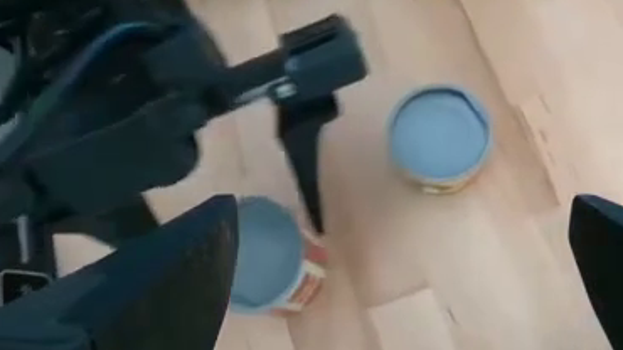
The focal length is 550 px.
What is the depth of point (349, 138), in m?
0.376
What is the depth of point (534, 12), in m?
0.389
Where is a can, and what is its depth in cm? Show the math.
Location: (282, 263)
Endpoints: (275, 313), (285, 209)
Span in pixels = √((285 − 275)² + (313 − 209)²) = 104 px
Real span ≈ 5.6 cm
Depth = focal length × real span ÷ span in pixels = 550 × 5.6 ÷ 104 = 29.6 cm
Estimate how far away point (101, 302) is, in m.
0.063
